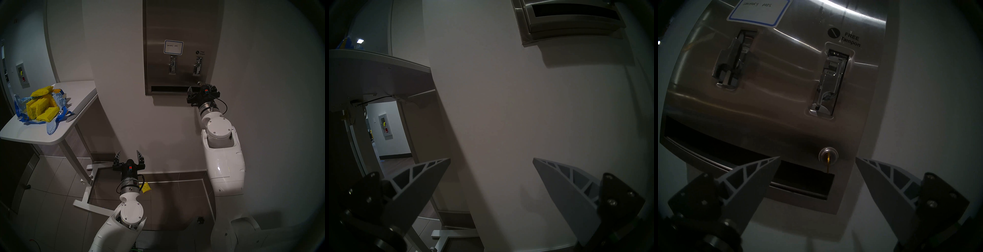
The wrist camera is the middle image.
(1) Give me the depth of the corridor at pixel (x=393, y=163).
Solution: 2.654 meters
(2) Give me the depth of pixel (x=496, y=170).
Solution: 0.399 meters
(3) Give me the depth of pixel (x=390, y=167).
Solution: 2.457 meters
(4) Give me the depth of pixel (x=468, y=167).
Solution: 0.413 meters
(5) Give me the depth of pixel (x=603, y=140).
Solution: 0.326 meters
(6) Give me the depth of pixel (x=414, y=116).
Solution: 0.712 meters
